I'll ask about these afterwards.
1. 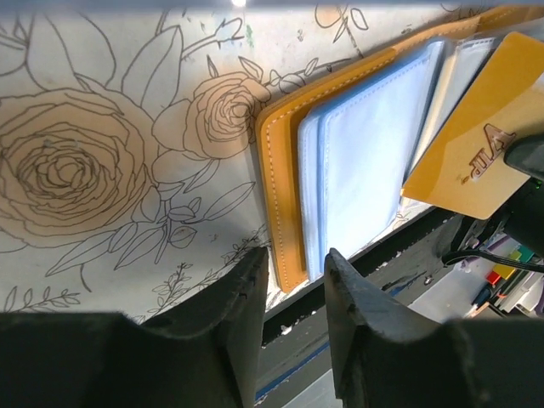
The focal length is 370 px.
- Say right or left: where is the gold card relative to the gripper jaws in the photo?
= right
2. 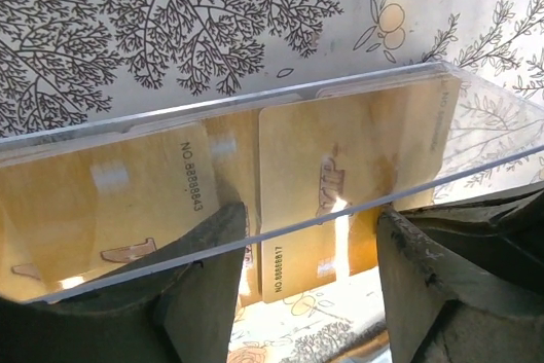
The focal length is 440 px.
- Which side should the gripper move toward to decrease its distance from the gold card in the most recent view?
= left
